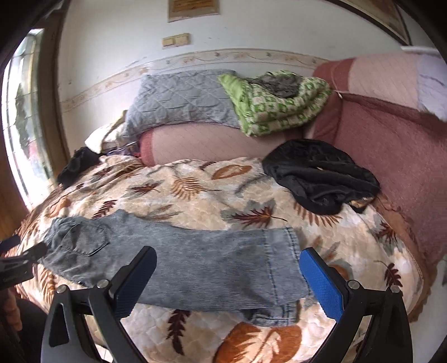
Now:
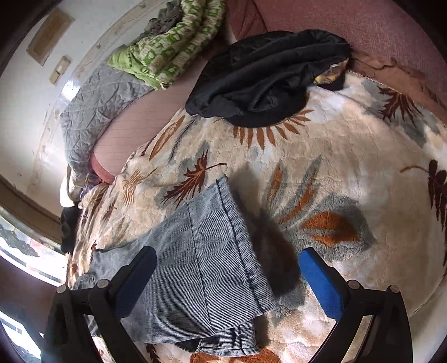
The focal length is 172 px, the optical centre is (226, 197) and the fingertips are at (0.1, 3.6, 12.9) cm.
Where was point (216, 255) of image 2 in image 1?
[283, 264]
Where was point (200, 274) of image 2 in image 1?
[269, 271]
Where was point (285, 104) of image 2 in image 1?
[330, 207]
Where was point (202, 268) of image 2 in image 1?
[272, 268]
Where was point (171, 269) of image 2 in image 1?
[246, 262]
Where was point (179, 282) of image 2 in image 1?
[250, 271]
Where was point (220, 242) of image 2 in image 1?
[286, 258]
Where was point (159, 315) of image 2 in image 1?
[231, 288]
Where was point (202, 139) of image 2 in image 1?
[271, 197]
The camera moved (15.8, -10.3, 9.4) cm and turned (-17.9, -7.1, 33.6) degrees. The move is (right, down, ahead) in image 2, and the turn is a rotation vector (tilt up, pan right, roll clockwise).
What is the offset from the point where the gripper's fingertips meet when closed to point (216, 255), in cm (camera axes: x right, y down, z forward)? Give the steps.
Same point in image 1: (283, 264)
Lens distortion: too large to triangulate
Estimated depth ≈ 16.0 cm
Right of the camera ≈ -0.9 cm
Down from the camera ≈ 5.7 cm
From the fingertips = (right, down, depth) - fingertips = (-0.9, 5.7, 16.0) - (0.1, 3.6, 12.9) = (-1.0, 2.1, 3.1) cm
Would the fingertips close on that exact spot? no
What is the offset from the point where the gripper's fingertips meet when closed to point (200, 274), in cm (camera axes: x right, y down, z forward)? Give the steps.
Same point in image 1: (269, 271)
Lens distortion: too large to triangulate
Estimated depth ≈ 16.0 cm
Right of the camera ≈ -2.7 cm
Down from the camera ≈ 7.9 cm
From the fingertips = (right, down, depth) - fingertips = (-2.7, 7.9, 16.0) - (0.1, 3.6, 12.9) = (-2.8, 4.3, 3.1) cm
Would the fingertips close on that exact spot? no
